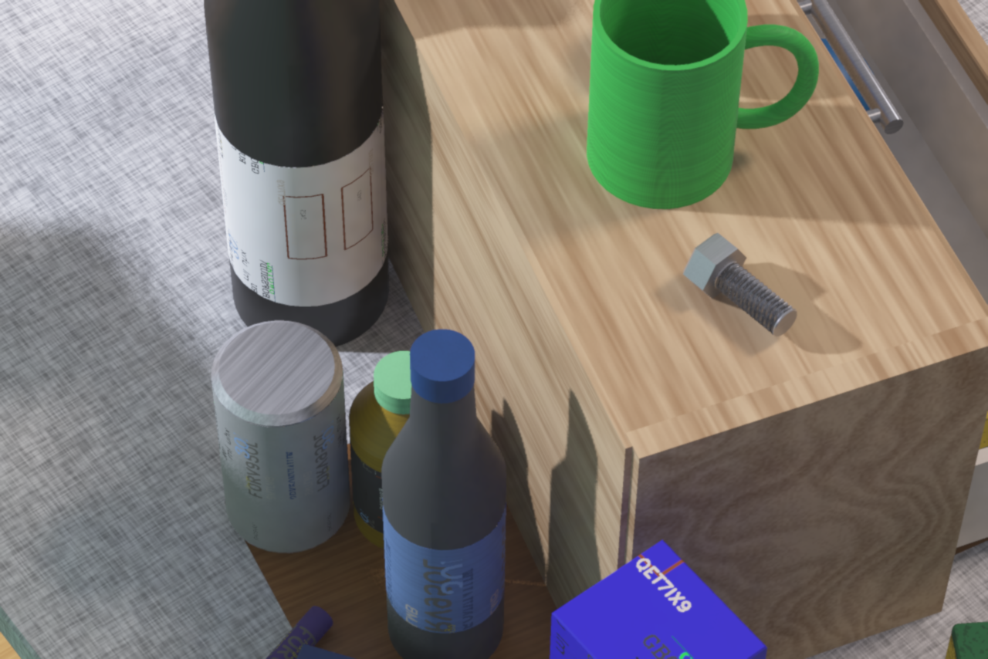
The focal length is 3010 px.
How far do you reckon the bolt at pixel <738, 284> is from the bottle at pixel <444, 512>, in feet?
about 0.6 ft
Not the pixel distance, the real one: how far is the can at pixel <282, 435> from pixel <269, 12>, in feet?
about 0.7 ft
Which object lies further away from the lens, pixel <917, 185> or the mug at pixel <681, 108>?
pixel <917, 185>
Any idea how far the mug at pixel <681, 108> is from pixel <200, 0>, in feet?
about 1.8 ft
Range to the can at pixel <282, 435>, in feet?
about 4.9 ft
